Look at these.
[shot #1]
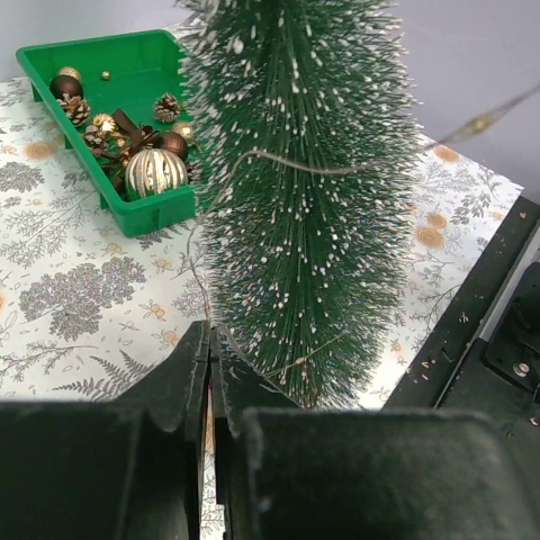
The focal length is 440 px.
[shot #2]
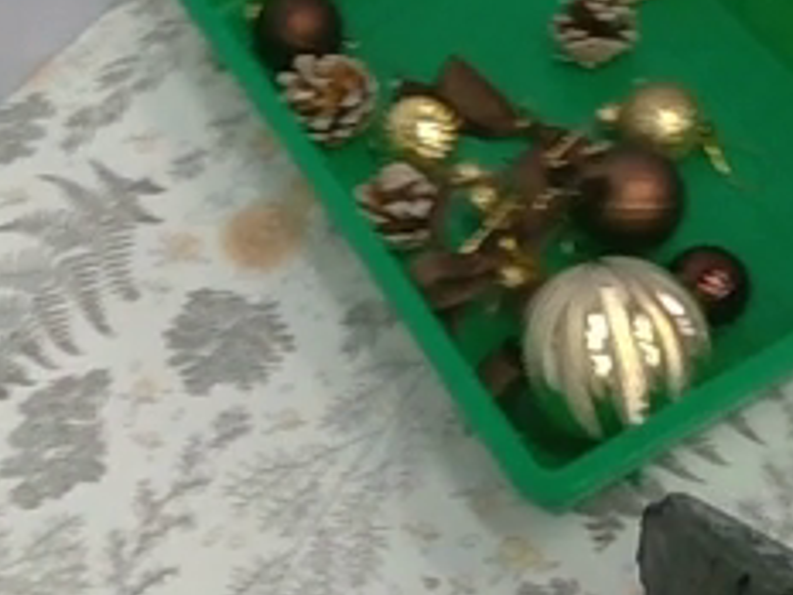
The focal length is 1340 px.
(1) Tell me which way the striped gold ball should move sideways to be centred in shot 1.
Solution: Right.
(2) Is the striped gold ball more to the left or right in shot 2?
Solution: Right.
